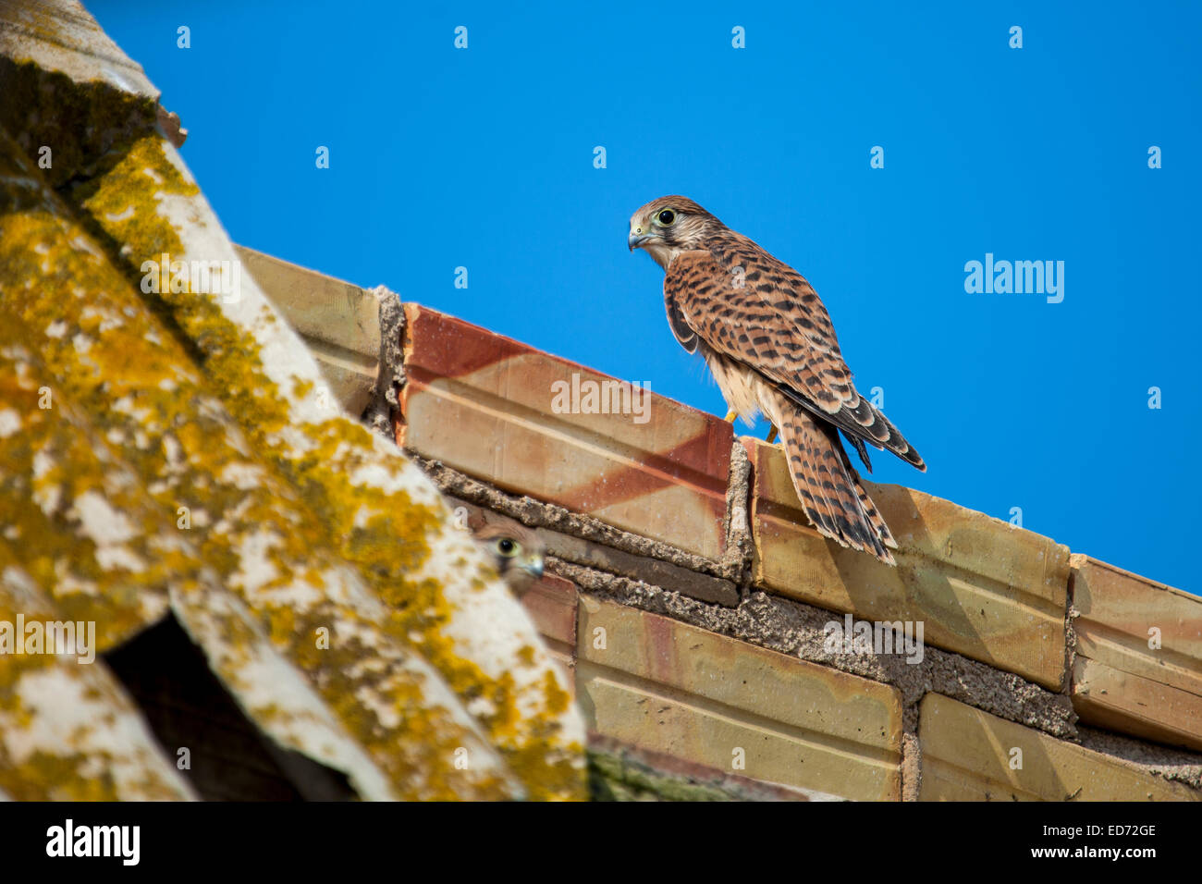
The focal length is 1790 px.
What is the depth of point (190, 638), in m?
0.551
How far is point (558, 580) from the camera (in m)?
0.815
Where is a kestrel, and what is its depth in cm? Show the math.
Pixel: (772, 362)
Opposite edges: (664, 196), (894, 546)
Size in the image = √((894 − 664)² + (546 − 196)²) = 419 px
Physical size ≈ 30.0 cm
Depth = focal length × physical size / size in the image = 1790 × 30.0 / 419 = 128.2 cm
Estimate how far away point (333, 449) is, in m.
0.635
